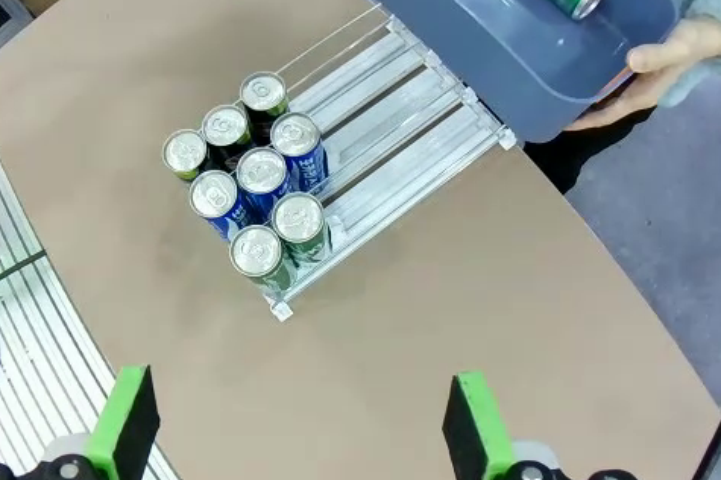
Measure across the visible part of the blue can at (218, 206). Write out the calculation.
True size ~ 4.5 cm
Edge pixels: (206, 219), (237, 188)
Apparent size = sqrt((237 - 206)**2 + (219 - 188)**2) = 44 px
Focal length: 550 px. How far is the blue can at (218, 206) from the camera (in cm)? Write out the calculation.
Distance = focal length * true size / apparent size = 550 * 4.5 / 44 = 56.2 cm
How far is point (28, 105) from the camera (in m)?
0.80
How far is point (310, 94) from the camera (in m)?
0.73
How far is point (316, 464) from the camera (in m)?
0.61
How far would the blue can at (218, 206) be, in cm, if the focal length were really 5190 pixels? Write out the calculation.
Distance = focal length * true size / apparent size = 5190 * 4.5 / 44 = 530.8 cm
